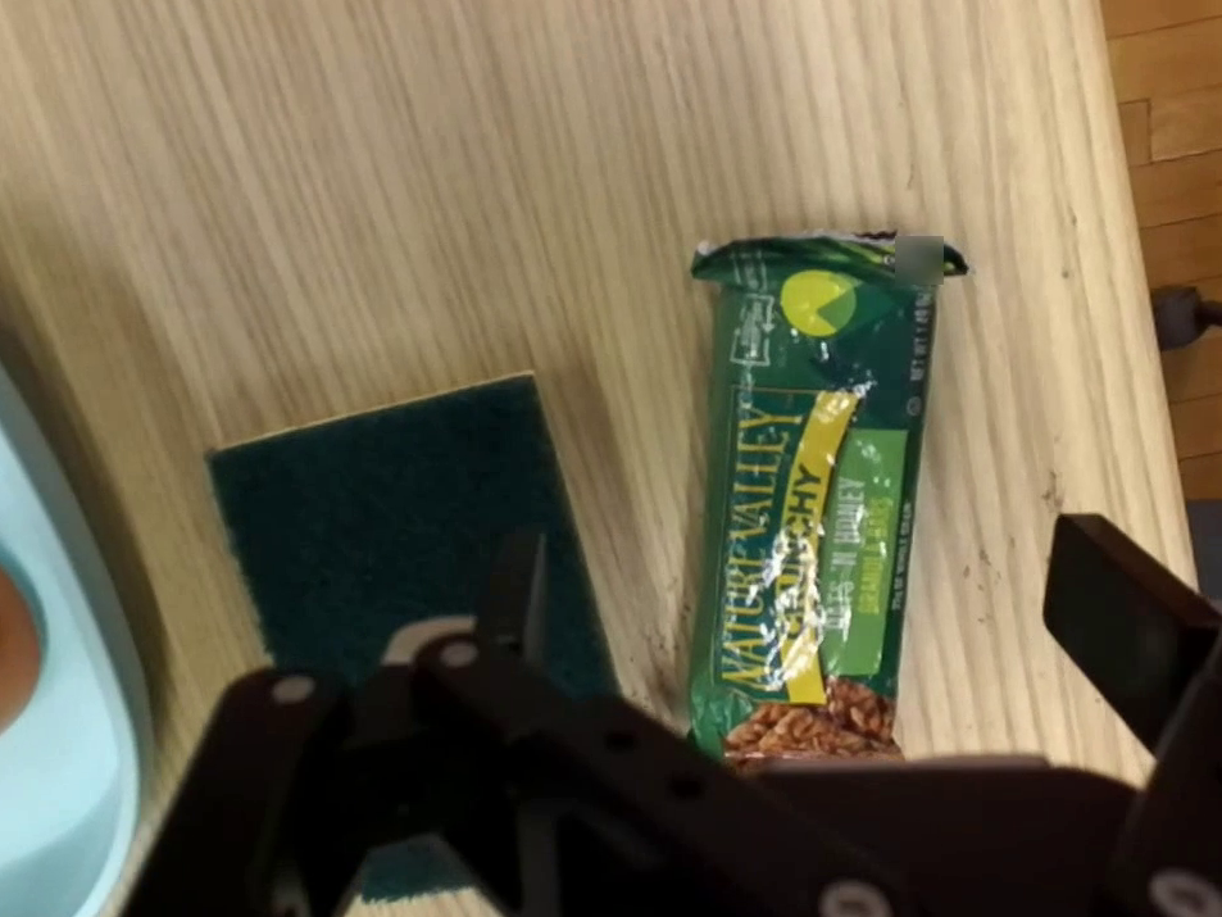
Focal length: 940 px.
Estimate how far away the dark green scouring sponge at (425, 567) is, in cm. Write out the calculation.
Actual span: about 6.9 cm
Endpoints: (258, 609), (575, 530)
Span in the image = sqrt((575 - 258)^2 + (609 - 530)^2) = 327 px
Depth = focal length * actual span / span in the image = 940 * 6.9 / 327 = 19.8 cm
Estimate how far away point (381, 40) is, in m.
0.190
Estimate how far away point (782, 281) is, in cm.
18.2
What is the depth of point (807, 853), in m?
0.073
